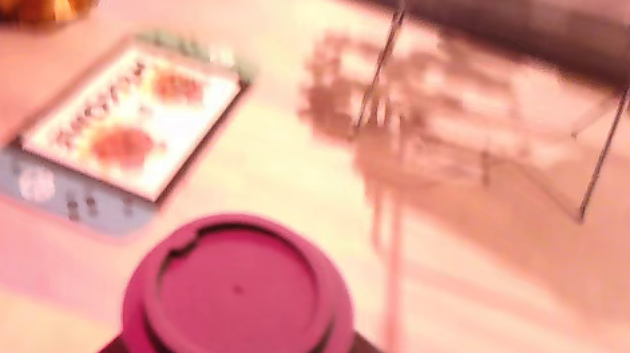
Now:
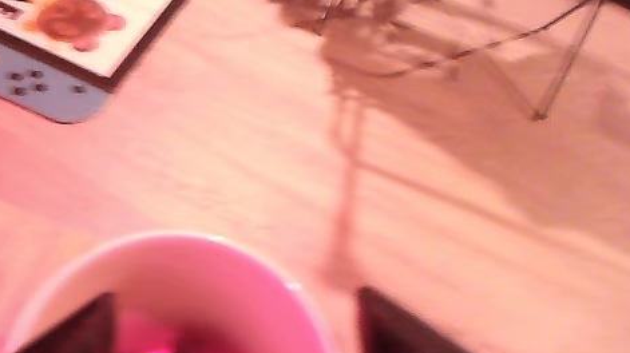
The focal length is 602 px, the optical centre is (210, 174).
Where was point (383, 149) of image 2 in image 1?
[424, 255]
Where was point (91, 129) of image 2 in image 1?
[141, 247]
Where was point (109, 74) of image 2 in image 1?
[155, 196]
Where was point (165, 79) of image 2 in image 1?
[208, 198]
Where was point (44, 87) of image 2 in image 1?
[97, 211]
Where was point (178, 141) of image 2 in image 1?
hidden
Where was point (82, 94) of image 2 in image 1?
[131, 215]
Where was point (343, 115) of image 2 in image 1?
[381, 224]
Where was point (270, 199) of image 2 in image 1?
hidden
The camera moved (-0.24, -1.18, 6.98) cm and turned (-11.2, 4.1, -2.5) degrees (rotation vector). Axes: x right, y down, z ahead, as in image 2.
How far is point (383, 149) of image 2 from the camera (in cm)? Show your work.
In image 1: (424, 255)
Lens distortion: small
Corrected for the turn = (424, 255) rotated by (11.2, -4.1, 2.5) degrees = (374, 144)
Disparity in x = 374 - 383 = -9 px, too small to triangulate
Depth ≈ 134.7 cm
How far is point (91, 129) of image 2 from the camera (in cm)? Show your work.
In image 1: (141, 247)
Lens distortion: small
Corrected for the turn = (141, 247) rotated by (11.2, -4.1, 2.5) degrees = (97, 125)
Disparity in x = 97 - 91 = 6 px, too small to triangulate
Depth ≈ 119.8 cm
